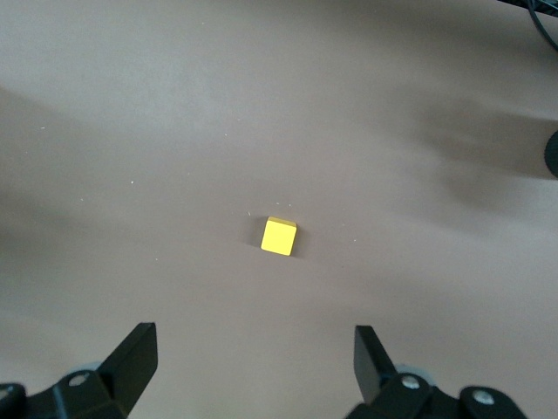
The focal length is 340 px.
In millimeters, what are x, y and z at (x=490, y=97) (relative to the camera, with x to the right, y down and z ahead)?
(346, -188, 552)

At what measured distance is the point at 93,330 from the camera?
646mm

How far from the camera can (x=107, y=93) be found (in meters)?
0.586

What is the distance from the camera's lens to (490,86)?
550 millimetres

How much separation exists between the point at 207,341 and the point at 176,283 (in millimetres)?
127

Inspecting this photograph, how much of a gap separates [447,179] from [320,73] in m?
0.281

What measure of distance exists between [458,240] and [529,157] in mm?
180

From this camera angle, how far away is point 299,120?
574 millimetres

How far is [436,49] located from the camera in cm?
54.8

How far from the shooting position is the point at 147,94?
582 millimetres

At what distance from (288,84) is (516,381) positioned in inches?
26.47

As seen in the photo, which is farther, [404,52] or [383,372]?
[404,52]

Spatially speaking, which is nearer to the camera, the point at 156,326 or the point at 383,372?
the point at 383,372

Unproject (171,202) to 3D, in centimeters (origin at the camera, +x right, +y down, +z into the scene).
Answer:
(-19.7, -1.6, 60.5)

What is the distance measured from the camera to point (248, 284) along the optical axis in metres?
0.617

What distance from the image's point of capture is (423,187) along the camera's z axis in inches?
22.72
